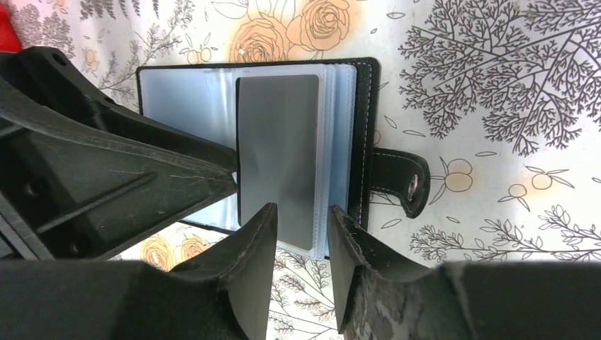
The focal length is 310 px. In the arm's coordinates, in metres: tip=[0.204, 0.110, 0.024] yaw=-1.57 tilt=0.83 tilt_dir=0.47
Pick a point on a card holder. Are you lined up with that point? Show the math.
Card holder: at (188, 95)
Where the gripper would land if lowered vertically: (308, 207)
Offset right in the picture: about -0.087 m
Offset up in the picture: about 0.061 m
Picture right, in the arm's axes = (cos(yaw), sin(yaw)) = (cos(-1.57), sin(-1.57)) = (0.001, -1.000)
Picture up, in the arm's axes = (-sin(yaw), cos(yaw)) = (1.000, 0.001)
Move = offset right * picture right + offset up * picture up = -0.087 * (0.001, -1.000) + 0.061 * (1.000, 0.001) = (0.061, 0.087) m
Goal = tip + move = (0.204, 0.110) + (0.061, 0.087) = (0.265, 0.197) m
Length of the move = sqrt(0.061^2 + 0.087^2) = 0.106 m
Lined up (within 0.02 m)? 0.106 >= 0.02, so no
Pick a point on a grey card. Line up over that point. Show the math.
Grey card: at (278, 99)
Where the gripper would land if lowered vertically: (308, 207)
Offset right in the picture: about -0.014 m
Offset up in the picture: about 0.054 m
Picture right, in the arm's axes = (cos(yaw), sin(yaw)) = (cos(-1.57), sin(-1.57)) = (0.001, -1.000)
Picture up, in the arm's axes = (-sin(yaw), cos(yaw)) = (1.000, 0.001)
Move = offset right * picture right + offset up * picture up = -0.014 * (0.001, -1.000) + 0.054 * (1.000, 0.001) = (0.054, 0.014) m
Goal = tip + move = (0.204, 0.110) + (0.054, 0.014) = (0.258, 0.124) m
Length of the move = sqrt(0.054^2 + 0.014^2) = 0.056 m
Lined up before the move (within 0.02 m)? 0.056 >= 0.02, so no
